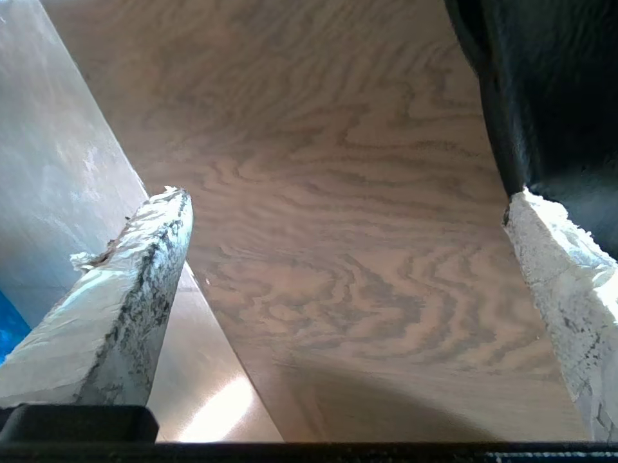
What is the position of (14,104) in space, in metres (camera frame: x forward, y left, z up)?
(0.646, 0.458, 0.198)

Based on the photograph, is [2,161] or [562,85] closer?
[562,85]

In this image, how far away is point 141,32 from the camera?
399mm

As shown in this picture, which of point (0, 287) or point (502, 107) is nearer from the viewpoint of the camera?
point (502, 107)

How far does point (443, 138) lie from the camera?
275 millimetres

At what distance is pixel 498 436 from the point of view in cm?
38.0

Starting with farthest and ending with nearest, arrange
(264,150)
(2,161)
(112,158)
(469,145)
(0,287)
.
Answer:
1. (0,287)
2. (2,161)
3. (112,158)
4. (264,150)
5. (469,145)

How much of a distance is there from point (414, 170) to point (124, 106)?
35.0 cm

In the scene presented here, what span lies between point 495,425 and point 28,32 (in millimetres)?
692

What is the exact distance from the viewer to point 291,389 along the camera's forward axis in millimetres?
574

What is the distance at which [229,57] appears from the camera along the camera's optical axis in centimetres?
35.0

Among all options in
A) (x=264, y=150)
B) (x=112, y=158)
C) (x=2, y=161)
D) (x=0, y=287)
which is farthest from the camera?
(x=0, y=287)

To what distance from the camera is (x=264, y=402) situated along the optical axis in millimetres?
642

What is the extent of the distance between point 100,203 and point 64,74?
0.638 feet

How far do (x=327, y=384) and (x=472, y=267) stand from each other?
278 millimetres

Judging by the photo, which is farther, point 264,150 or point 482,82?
point 264,150

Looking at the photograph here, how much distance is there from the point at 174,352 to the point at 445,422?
0.517 m

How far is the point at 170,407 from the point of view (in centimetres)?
94.8

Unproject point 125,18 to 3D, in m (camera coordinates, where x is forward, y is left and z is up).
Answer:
(0.403, 0.178, 0.207)

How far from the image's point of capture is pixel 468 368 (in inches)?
14.21

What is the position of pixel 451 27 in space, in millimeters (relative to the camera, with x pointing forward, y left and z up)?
(241, -84, 120)

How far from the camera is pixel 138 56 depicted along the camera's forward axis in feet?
1.374

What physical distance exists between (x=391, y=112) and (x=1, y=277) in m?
1.506
